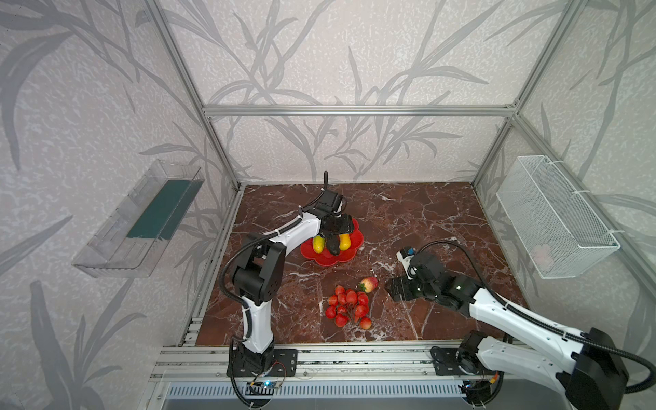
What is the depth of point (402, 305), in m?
0.87
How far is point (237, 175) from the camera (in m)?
1.23
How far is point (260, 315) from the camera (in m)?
0.58
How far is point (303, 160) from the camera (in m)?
1.17
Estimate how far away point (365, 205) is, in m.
1.16
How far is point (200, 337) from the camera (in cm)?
80.4
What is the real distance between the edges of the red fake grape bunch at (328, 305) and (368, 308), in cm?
14.2
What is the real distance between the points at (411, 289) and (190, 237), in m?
0.80
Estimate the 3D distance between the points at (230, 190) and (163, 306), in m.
0.60
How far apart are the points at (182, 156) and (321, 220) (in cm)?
57.9
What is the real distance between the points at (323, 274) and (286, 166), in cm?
55.4
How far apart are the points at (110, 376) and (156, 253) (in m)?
0.32
